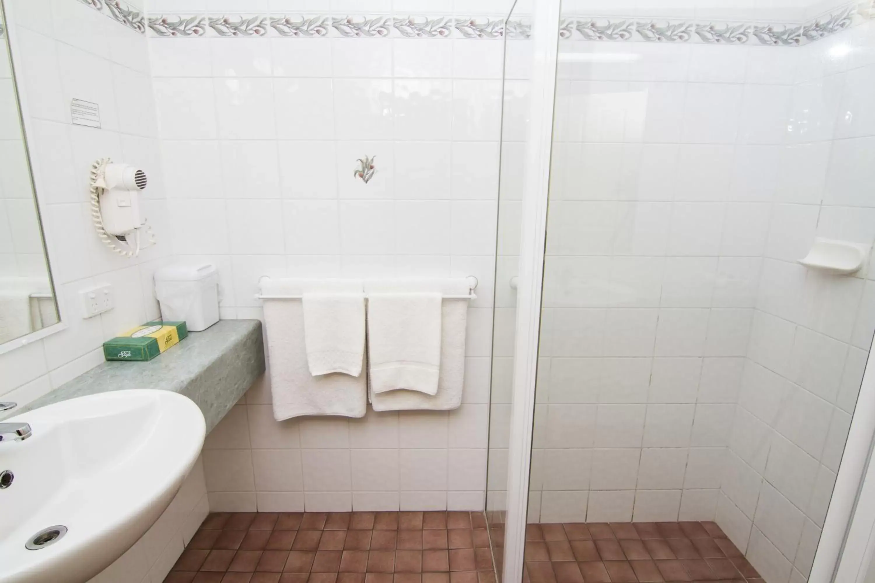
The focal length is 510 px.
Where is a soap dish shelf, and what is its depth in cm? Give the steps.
Position in the image: (836, 256)
Endpoints: (799, 260), (868, 256)
Apparent size = sqrt((868 - 799)^2 + (260 - 256)^2) = 69 px
Physical size ≈ 15.7 cm
Distance from the camera = focal length * physical size / apparent size = 510 * 15.7 / 69 = 116.0 cm
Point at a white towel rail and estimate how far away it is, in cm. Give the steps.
Position in the image: (469, 296)
Endpoints: (255, 294), (476, 288)
Apparent size = sqrt((476 - 255)^2 + (294 - 288)^2) = 221 px
Physical size ≈ 71.3 cm
Distance from the camera = focal length * physical size / apparent size = 510 * 71.3 / 221 = 164.5 cm
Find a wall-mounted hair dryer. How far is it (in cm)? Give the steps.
Position in the image: (118, 206)
Endpoints: (108, 158), (128, 256)
Apparent size = sqrt((128 - 108)^2 + (256 - 158)^2) = 100 px
Physical size ≈ 26.4 cm
Distance from the camera = focal length * physical size / apparent size = 510 * 26.4 / 100 = 134.6 cm
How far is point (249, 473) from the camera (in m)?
1.804
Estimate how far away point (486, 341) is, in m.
1.722
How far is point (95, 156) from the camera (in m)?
1.324
